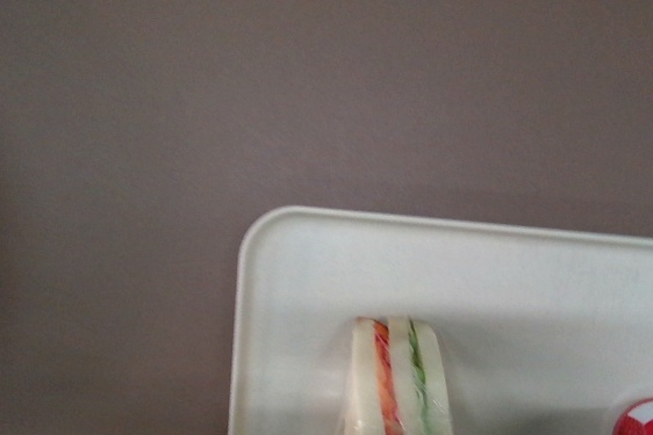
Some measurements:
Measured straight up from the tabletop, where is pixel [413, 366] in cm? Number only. 3.4
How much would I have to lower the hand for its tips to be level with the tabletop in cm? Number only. 11.2
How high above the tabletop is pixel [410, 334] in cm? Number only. 1.5
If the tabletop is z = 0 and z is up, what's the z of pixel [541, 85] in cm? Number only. 0.0
